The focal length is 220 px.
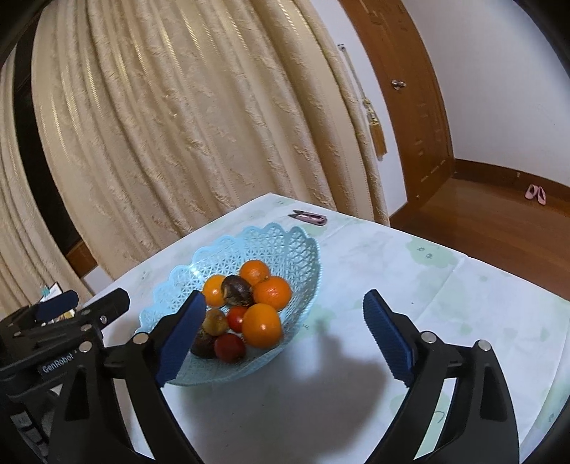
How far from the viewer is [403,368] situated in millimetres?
61

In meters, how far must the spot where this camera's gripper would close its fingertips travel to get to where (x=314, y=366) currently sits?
0.08

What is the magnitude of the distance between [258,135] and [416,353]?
76.9 cm

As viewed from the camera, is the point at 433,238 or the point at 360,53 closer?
the point at 360,53

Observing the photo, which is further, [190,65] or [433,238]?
[433,238]

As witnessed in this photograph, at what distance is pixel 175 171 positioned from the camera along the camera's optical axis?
0.69 metres

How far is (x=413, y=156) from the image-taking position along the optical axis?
4.215 ft

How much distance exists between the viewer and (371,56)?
0.92 meters

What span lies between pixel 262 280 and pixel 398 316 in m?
0.15

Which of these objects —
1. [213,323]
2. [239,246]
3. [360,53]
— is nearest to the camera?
[213,323]

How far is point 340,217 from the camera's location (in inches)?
13.32

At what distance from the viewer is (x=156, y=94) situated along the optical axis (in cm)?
53.6

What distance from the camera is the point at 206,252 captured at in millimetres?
294

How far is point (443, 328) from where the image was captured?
0.411ft

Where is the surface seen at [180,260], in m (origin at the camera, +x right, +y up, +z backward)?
(-0.220, -0.056, -0.435)

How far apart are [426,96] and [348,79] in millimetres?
1141

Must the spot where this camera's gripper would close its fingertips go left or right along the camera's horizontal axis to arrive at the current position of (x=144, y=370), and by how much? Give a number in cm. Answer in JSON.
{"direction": "left", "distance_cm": 4.6}

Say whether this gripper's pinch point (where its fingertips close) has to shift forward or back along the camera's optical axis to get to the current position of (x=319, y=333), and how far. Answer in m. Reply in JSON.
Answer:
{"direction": "forward", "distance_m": 0.048}

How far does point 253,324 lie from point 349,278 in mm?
110

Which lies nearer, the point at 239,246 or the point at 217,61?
the point at 239,246

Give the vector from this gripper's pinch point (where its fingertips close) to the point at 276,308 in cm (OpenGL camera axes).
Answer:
(-0.7, -3.5, -7.3)

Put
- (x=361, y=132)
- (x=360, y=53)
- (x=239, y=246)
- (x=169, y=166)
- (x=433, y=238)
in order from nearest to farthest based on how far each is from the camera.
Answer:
1. (x=239, y=246)
2. (x=169, y=166)
3. (x=361, y=132)
4. (x=360, y=53)
5. (x=433, y=238)

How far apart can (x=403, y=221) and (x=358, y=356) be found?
1492 mm

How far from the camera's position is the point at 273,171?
30.58 inches

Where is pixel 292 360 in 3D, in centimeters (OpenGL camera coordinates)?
(0.9, -10.6, -16.3)

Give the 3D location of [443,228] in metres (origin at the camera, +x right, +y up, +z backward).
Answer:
(1.102, 0.035, -1.203)

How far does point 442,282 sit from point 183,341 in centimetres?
20.6
